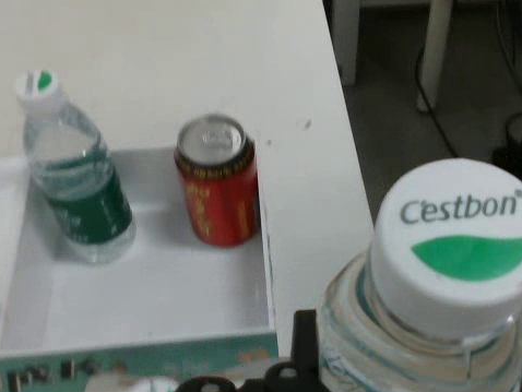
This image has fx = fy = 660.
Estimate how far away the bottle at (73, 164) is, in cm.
49.1
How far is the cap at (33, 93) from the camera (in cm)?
42.5
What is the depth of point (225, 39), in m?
0.776
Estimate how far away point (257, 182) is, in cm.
55.0
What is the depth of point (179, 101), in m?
0.719
